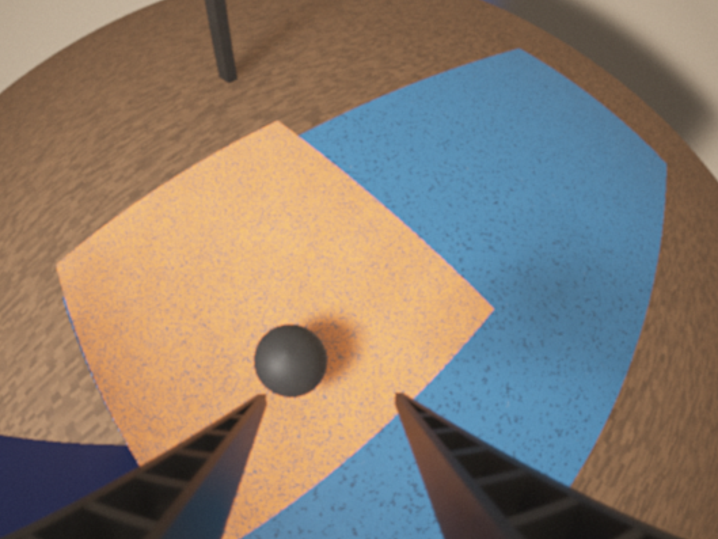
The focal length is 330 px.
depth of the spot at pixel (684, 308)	111.3 centimetres
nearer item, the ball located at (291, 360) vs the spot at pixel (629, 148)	The ball located at (291, 360)
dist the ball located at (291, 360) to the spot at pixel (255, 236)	15.6 centimetres
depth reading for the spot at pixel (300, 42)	174.9 centimetres
